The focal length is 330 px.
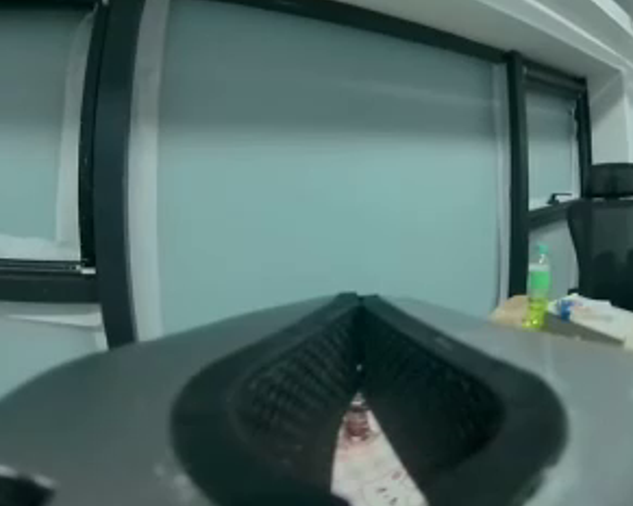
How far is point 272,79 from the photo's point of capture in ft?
3.069

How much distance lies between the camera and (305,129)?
1.021 m

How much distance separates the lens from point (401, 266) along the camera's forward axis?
130.5 cm

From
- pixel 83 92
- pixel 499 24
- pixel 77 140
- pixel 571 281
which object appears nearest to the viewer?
pixel 83 92

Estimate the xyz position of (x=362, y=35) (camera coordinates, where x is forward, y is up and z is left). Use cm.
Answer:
(100.1, 78.0, -15.3)

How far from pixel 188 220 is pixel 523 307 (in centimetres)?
109.0

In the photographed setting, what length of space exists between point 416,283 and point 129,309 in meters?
1.019

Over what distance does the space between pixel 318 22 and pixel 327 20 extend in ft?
0.108

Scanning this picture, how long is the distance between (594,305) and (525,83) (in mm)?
1307

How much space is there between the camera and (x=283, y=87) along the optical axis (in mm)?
957

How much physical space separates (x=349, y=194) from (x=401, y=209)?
0.791 feet

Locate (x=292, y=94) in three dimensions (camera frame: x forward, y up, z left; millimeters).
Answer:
(972, 501, 89)

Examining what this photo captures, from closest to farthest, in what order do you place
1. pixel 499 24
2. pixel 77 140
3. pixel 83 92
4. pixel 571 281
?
pixel 83 92, pixel 77 140, pixel 499 24, pixel 571 281

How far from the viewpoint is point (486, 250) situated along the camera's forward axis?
4.945 ft

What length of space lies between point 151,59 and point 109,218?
449mm

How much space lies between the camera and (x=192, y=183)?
94.2 cm

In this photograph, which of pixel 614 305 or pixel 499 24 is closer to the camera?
pixel 499 24

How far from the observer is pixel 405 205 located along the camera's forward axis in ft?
4.098

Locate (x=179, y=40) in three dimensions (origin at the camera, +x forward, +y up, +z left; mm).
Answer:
(800, 588, 430)

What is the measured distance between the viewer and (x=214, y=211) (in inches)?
38.92

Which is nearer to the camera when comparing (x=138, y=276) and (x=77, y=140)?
(x=77, y=140)

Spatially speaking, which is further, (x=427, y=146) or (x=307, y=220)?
(x=427, y=146)

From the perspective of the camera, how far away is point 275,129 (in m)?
0.984
